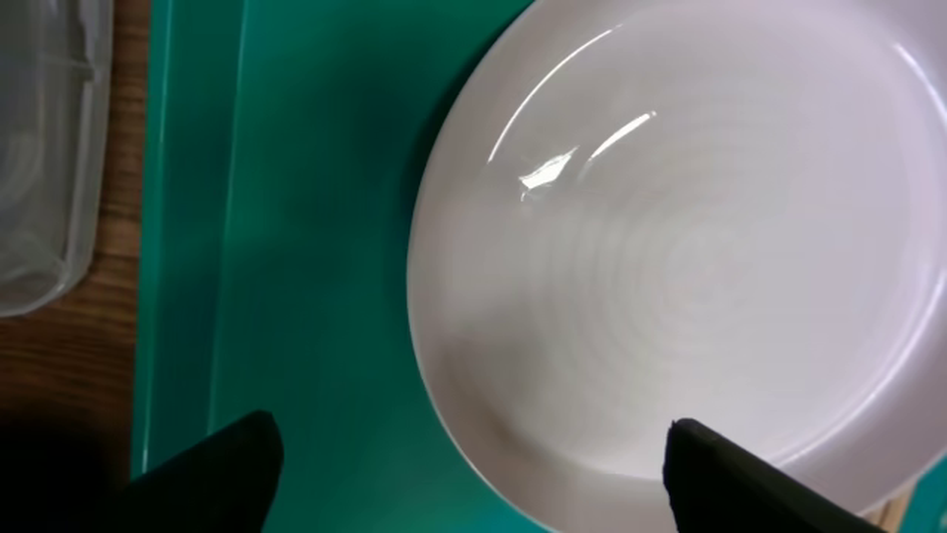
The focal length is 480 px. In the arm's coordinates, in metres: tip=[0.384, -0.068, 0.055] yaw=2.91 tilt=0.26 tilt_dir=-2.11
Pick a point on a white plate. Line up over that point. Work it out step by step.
White plate: at (675, 265)
Where the gripper would land: (458, 345)
Gap right in the image ≈ 0.069 m
Gap up in the image ≈ 0.024 m
Image right, in the arm's axes = (cos(yaw), sin(yaw)) = (cos(2.91), sin(2.91)) = (-0.973, 0.230)
Image up, in the arm's axes = (-sin(yaw), cos(yaw)) = (-0.230, -0.973)
Move = gap right * image right + gap up * image up = 0.069 * (-0.973, 0.230) + 0.024 * (-0.230, -0.973) = (-0.073, -0.007) m
Target = tip + move = (0.384, -0.068) + (-0.073, -0.007) = (0.311, -0.075) m
Length of the move = sqrt((-0.073)^2 + (-0.007)^2) = 0.073 m
Lined up to begin with (within 0.02 m)? 0.073 >= 0.02, so no
